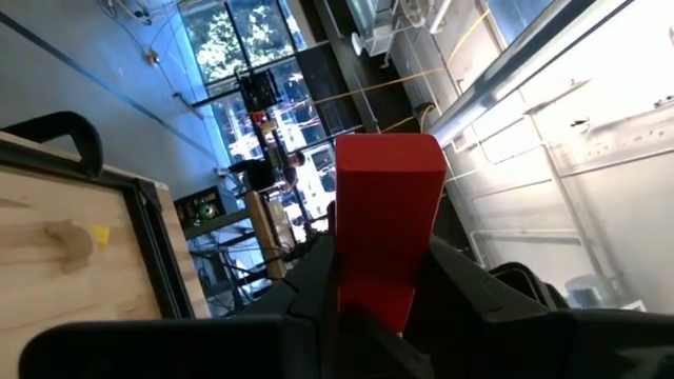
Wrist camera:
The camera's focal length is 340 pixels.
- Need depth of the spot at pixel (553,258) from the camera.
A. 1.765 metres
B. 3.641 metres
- B. 3.641 metres
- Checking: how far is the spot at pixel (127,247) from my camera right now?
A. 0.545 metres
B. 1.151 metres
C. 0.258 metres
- A. 0.545 metres
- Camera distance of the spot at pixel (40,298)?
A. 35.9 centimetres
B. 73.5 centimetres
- A. 35.9 centimetres
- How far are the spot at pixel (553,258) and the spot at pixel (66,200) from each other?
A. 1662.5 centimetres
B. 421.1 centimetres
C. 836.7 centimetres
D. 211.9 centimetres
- B. 421.1 centimetres
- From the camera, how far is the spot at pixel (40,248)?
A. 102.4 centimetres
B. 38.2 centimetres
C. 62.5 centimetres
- B. 38.2 centimetres
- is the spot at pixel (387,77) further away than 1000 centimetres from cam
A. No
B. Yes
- A. No
